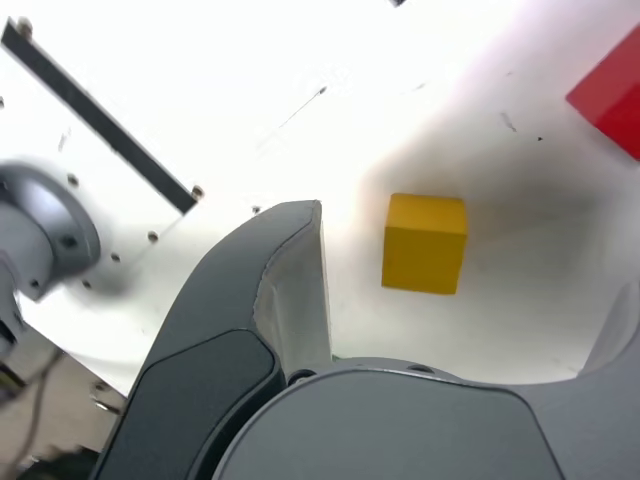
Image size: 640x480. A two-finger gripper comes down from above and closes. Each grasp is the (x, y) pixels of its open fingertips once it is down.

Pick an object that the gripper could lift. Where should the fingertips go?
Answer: [[368, 227], [478, 238]]

